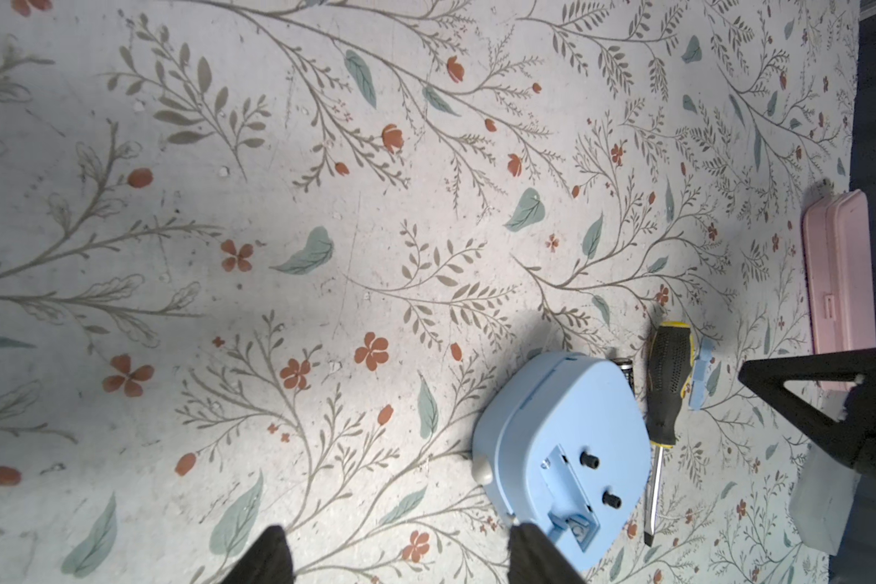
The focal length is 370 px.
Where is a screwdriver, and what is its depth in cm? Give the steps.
Position in the image: (671, 342)
Opposite edges: (646, 543), (675, 322)
Span in pixels = √((675 − 646)² + (543 − 322)²) = 223 px
Actual span ≈ 15.6 cm
Depth = focal length × actual span / span in pixels = 370 × 15.6 / 223 = 25.9 cm
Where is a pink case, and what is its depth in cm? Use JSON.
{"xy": [838, 218], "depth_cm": 37.2}
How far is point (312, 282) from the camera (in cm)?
15.6
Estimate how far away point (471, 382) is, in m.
0.20
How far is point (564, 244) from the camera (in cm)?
22.8
